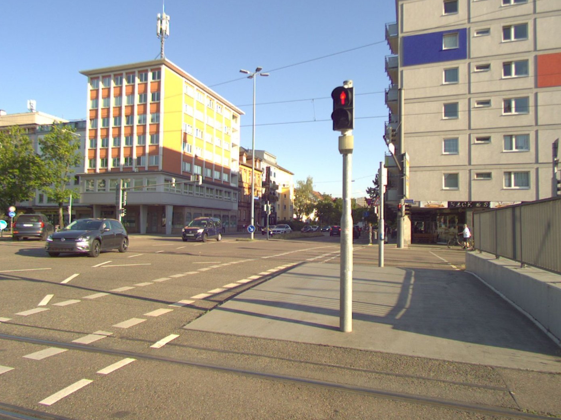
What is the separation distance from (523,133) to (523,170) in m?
2.69

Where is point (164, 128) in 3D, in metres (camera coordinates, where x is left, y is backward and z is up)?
(15.54, -52.16, 10.57)

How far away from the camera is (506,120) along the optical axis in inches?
1255

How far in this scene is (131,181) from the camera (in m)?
52.4

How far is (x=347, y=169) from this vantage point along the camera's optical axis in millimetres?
5427

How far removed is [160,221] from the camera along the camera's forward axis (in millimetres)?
58549

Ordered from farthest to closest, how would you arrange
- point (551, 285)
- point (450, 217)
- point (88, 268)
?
point (450, 217) > point (88, 268) > point (551, 285)

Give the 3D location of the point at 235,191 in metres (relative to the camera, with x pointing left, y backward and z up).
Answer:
(8.41, -73.18, 3.45)

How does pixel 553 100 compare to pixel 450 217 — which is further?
pixel 450 217

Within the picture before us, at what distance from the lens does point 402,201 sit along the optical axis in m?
30.0

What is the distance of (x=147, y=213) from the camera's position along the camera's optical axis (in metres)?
55.4

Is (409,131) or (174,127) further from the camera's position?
(174,127)

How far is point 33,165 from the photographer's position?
54142 millimetres

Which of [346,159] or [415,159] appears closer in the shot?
[346,159]

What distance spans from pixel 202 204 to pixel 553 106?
45.1 meters

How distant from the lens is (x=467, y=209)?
32512 mm

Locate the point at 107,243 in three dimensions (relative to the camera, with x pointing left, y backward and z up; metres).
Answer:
(6.82, -15.33, -1.29)

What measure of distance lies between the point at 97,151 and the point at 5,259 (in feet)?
149

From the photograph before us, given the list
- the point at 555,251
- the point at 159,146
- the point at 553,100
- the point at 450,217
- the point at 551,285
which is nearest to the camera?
the point at 551,285

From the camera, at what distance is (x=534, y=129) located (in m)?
31.3

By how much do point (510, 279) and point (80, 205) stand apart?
188ft

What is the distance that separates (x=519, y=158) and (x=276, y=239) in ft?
71.4

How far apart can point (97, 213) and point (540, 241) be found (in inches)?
2329
